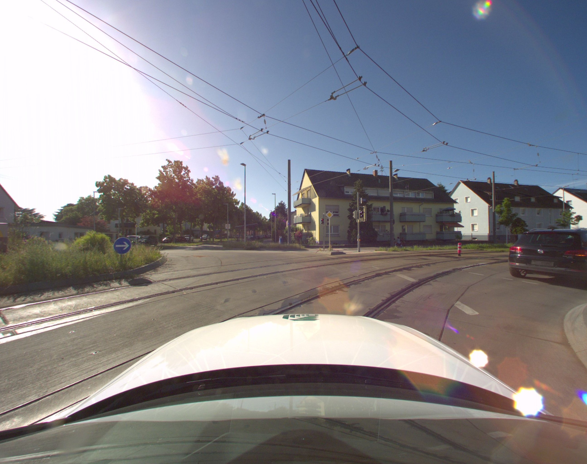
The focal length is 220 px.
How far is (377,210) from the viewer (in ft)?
118

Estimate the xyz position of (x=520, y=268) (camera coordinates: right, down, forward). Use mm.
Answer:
(6778, 1122, 6682)

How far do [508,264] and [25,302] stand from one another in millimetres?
12658

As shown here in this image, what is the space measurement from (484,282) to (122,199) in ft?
148

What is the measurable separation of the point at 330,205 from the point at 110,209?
33.8m

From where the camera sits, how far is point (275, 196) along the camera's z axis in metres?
38.9

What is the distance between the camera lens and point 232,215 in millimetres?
53626

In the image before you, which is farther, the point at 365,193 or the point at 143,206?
the point at 143,206

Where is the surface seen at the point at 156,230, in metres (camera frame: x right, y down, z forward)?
(-41.64, -0.08, 64.62)

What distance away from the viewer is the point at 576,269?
582cm

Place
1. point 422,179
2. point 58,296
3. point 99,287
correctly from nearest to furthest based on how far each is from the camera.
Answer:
point 58,296
point 99,287
point 422,179

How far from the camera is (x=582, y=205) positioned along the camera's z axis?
48.1 m

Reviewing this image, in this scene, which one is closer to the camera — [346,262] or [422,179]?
[346,262]

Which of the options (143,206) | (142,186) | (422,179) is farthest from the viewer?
(422,179)

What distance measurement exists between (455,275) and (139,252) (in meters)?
12.5

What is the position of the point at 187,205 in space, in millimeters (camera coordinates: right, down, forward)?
(-17278, -3846, 34407)

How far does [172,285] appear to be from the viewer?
20.3 ft

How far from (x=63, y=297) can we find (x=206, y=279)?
323 centimetres

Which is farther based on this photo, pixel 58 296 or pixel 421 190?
pixel 421 190

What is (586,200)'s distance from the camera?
4783cm

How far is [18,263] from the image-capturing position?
6.53 meters

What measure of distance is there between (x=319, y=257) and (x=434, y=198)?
3163cm

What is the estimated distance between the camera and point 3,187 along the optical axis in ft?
96.1
